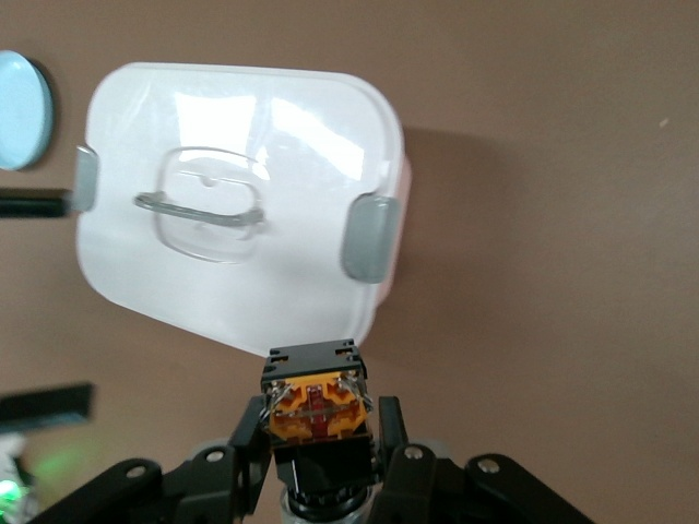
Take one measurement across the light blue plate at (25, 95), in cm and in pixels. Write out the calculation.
Real span ≈ 16.5 cm
Opposite edges: (26, 59), (26, 165)
Apparent span = 165 - 59 = 106 px
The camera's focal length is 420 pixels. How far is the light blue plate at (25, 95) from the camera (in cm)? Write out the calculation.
Depth = focal length * real span / apparent span = 420 * 16.5 / 106 = 65.4 cm
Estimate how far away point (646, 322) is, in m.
0.38
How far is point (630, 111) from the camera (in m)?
0.38
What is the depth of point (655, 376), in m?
0.38
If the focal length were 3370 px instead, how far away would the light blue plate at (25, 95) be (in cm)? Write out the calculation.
Depth = focal length * real span / apparent span = 3370 * 16.5 / 106 = 524.6 cm
